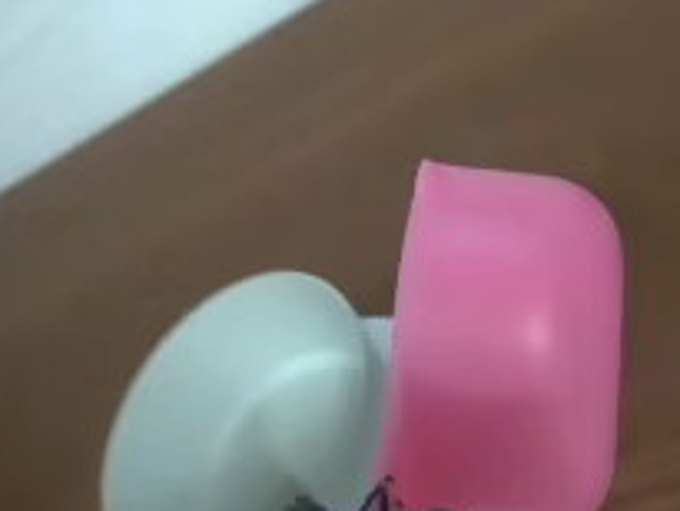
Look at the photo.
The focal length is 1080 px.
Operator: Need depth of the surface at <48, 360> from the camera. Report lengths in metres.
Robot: 0.650 metres
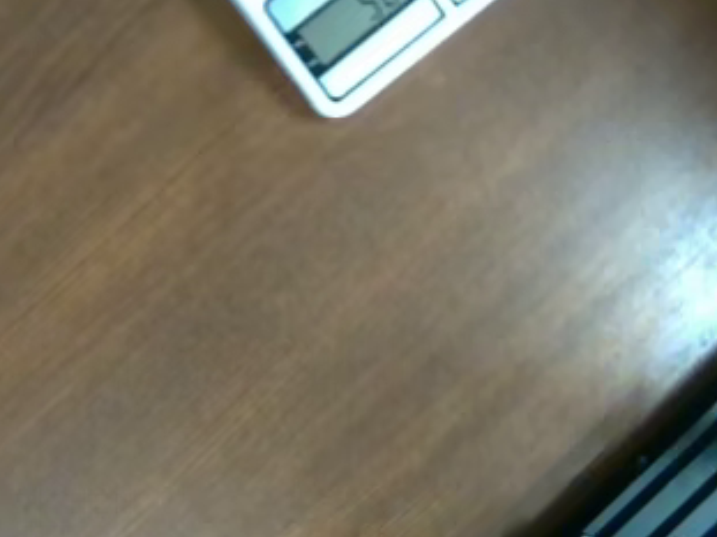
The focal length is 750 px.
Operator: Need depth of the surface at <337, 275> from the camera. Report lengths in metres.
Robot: 0.367 metres
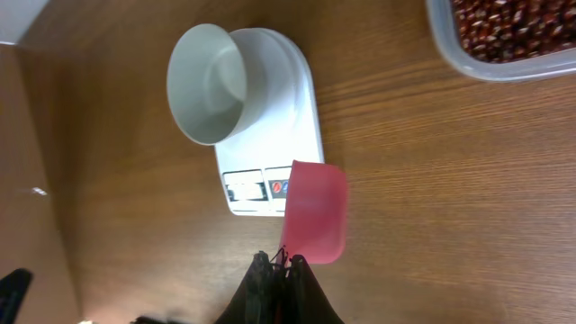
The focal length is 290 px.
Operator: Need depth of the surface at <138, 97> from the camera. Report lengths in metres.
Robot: 0.520 metres
